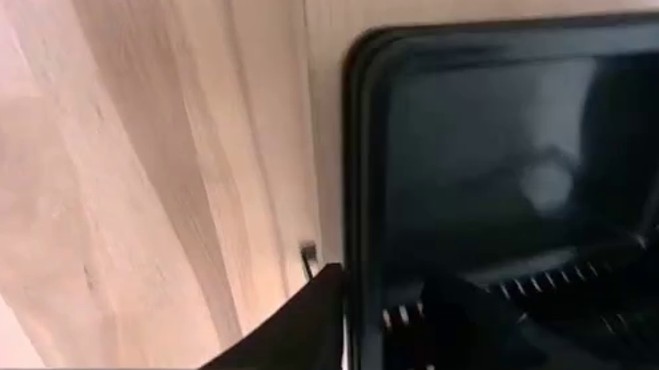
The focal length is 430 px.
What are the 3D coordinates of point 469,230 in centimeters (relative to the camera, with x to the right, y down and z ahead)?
(6.4, 2.1, 19.2)

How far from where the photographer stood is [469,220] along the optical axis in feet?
0.624

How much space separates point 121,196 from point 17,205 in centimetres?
3.7

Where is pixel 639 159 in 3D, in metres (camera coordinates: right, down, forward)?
(0.148, -0.012, 0.199)

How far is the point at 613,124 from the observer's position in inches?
7.42

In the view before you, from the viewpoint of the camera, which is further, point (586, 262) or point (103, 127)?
point (586, 262)

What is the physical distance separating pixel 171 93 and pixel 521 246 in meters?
0.170

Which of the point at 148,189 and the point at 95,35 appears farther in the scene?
the point at 148,189

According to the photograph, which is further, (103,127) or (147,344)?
(147,344)

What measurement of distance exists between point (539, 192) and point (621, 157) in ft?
0.142

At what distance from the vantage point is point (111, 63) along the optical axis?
16.0cm

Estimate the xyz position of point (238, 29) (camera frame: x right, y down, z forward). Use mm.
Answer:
(-33, -58, 165)

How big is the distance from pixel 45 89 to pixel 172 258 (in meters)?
0.084

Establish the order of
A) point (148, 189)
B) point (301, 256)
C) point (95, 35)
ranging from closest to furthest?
point (95, 35) < point (148, 189) < point (301, 256)

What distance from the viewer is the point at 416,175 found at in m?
0.175

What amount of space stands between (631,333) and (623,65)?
112mm

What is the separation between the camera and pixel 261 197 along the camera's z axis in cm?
19.8

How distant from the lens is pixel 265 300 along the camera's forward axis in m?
0.224

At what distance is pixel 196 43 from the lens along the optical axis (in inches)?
6.45

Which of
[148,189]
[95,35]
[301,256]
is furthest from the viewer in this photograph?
[301,256]

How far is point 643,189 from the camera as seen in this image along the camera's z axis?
8.11 inches

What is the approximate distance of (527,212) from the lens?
0.647 ft

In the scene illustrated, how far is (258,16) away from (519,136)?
0.382 ft
